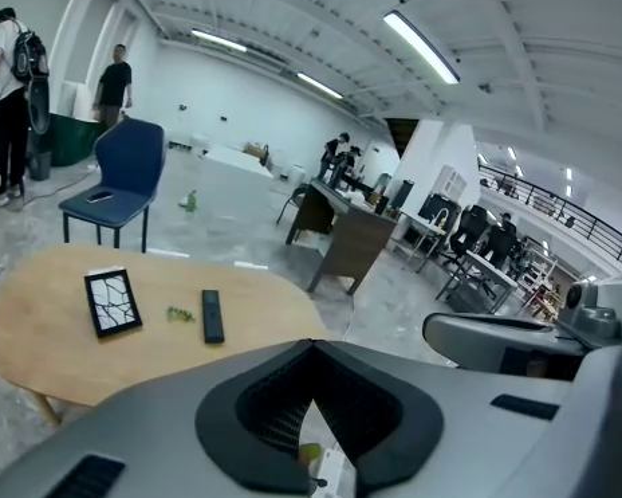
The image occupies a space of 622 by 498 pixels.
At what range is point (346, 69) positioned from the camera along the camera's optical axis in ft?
10.490

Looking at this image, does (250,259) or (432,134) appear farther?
(432,134)

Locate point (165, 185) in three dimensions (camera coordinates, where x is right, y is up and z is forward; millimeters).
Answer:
(-1867, 792, 2183)

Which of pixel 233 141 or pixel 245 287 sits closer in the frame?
pixel 245 287

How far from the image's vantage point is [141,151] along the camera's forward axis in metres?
0.823

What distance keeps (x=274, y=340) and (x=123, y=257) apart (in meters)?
0.553

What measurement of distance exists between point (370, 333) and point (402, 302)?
82.0cm

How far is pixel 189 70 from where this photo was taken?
3295 millimetres

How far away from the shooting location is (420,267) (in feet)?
9.930

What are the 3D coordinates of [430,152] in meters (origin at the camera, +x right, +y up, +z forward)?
(2.132, 1.695, 3.038)

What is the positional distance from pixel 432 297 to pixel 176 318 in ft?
9.439

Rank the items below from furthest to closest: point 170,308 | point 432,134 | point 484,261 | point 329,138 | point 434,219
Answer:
point 329,138 → point 432,134 → point 434,219 → point 484,261 → point 170,308

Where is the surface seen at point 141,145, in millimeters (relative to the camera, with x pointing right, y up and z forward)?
(-917, 547, 816)

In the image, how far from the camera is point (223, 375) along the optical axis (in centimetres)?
7.0

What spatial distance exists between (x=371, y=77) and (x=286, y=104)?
2336 millimetres

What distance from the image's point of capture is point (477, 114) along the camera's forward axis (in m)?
2.225

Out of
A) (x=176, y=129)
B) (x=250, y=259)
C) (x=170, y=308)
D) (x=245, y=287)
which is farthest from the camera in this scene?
(x=176, y=129)

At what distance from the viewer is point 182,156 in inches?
147.95

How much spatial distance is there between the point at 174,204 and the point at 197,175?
144.1cm

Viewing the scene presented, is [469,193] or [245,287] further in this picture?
[469,193]

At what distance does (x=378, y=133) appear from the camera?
492.7cm

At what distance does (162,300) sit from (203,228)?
143.5 centimetres

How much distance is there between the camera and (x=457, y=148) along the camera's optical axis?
133.31 inches
